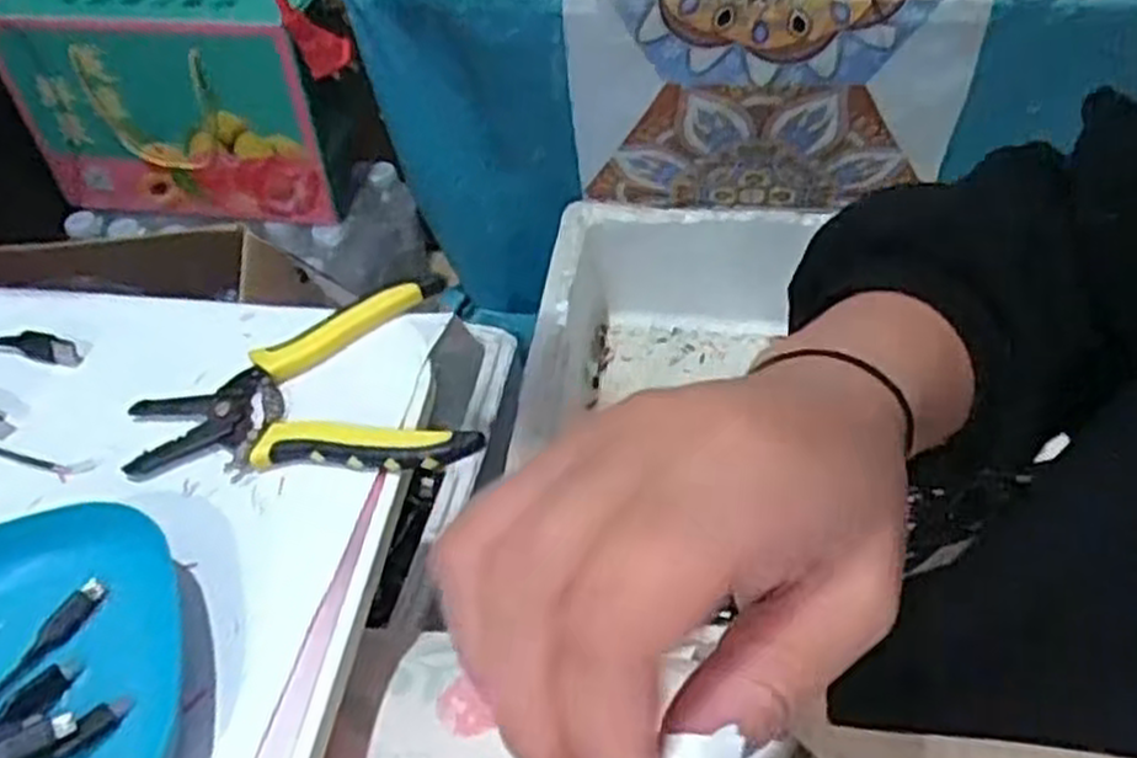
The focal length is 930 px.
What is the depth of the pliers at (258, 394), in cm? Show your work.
Edges: (124, 472), (441, 280)
Physical size parallel to the image plane ≈ 18.3 cm
Size in pixels = sqrt((441 - 124)^2 + (472 - 280)^2) = 371 px
Depth = focal length * physical size / size in pixels = 930 * 18.3 / 371 = 45.9 cm
